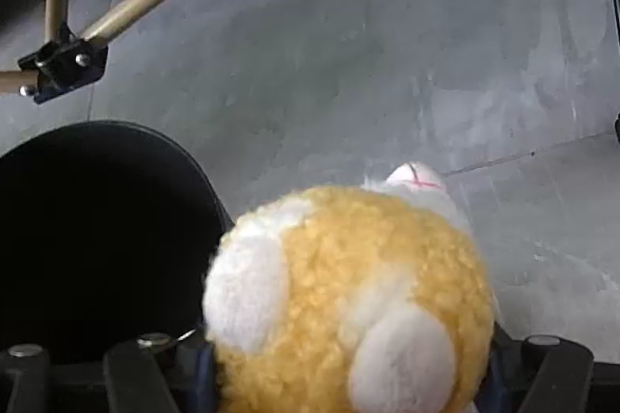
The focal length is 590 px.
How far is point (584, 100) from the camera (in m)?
0.609
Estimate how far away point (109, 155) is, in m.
0.331
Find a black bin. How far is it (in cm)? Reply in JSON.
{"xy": [81, 245], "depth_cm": 38.0}
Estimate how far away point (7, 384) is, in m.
0.076
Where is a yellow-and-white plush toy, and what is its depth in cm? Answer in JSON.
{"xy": [346, 302], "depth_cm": 9.3}
